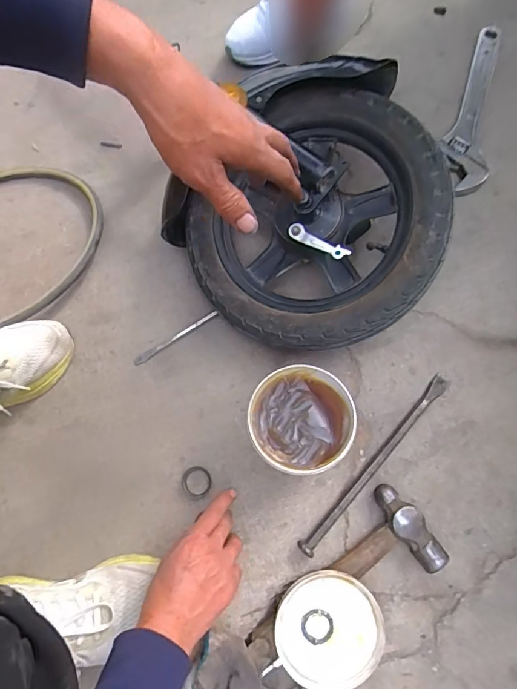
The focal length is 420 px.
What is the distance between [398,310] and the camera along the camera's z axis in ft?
1.730

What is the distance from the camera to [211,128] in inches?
11.31

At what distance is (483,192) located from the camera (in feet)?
2.233

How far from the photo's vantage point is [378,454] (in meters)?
0.558

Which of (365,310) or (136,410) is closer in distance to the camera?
(365,310)

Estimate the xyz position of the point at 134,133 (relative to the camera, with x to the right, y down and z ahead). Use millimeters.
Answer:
(-219, -372, 744)

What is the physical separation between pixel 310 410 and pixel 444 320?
0.267 m

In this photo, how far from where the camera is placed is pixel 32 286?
0.657m

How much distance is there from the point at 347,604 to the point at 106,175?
738mm

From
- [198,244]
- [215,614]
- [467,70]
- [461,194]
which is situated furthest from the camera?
[467,70]

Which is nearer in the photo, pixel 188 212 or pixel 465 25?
pixel 188 212

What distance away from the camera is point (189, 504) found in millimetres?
560

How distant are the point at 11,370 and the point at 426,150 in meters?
0.604

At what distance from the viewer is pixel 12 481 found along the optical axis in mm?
573

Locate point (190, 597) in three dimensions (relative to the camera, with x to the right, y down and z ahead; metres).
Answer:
(-0.068, 0.255, 0.425)

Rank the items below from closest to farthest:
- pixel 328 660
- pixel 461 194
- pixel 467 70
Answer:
pixel 328 660
pixel 461 194
pixel 467 70

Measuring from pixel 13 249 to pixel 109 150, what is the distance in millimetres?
239

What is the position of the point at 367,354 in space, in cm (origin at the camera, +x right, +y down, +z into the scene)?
(15.8, 1.5, 61.5)

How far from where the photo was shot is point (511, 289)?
24.87 inches

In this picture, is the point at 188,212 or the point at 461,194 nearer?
the point at 188,212

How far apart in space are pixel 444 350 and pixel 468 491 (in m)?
0.193

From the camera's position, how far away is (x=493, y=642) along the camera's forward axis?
0.494m

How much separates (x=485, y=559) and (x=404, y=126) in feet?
1.820
